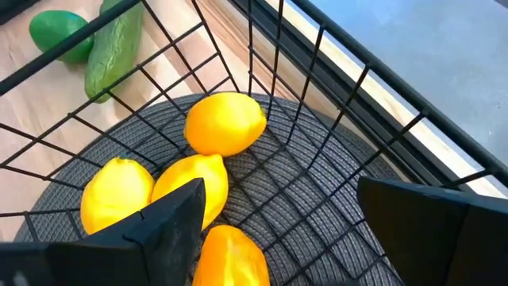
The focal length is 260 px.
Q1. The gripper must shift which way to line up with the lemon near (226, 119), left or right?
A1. left

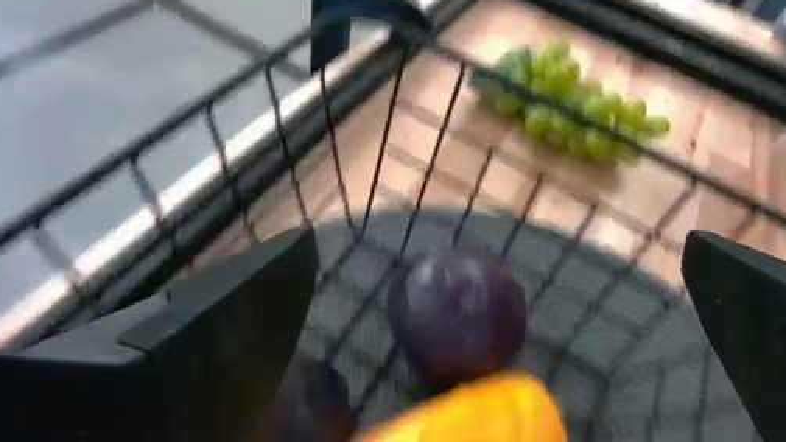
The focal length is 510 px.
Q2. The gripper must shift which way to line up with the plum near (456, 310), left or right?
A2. left

